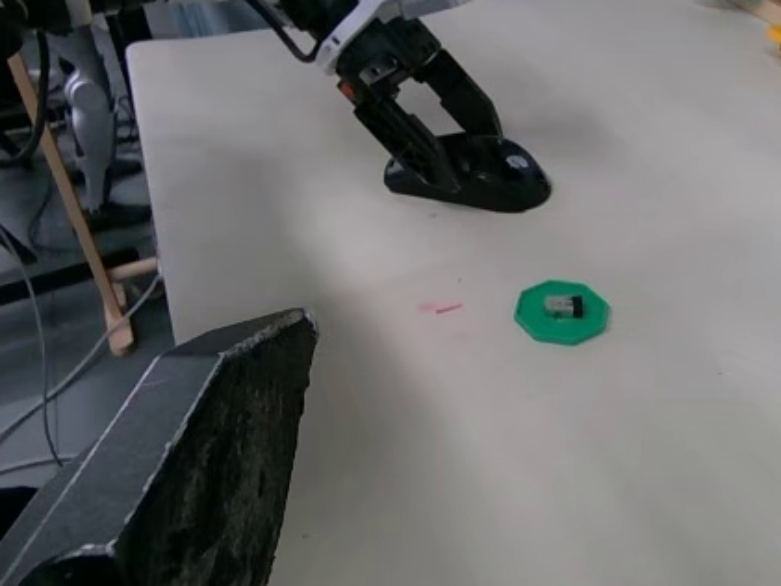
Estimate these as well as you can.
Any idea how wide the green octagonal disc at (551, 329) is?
1.9 inches
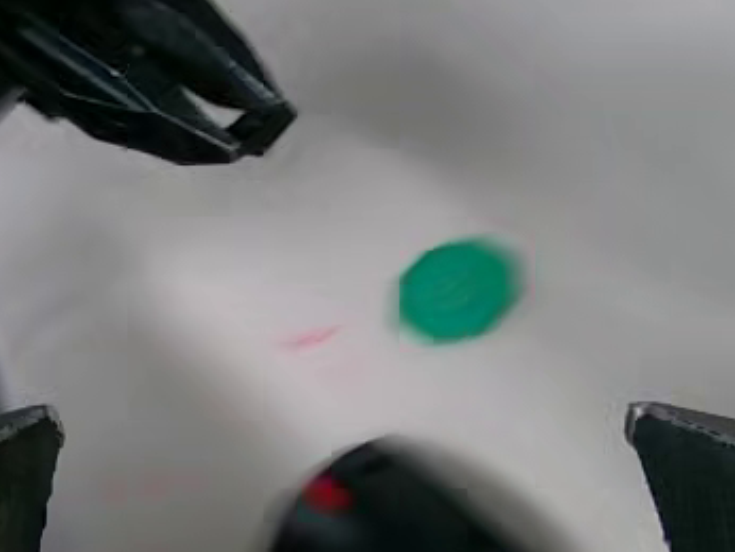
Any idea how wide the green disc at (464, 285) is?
1.8 inches
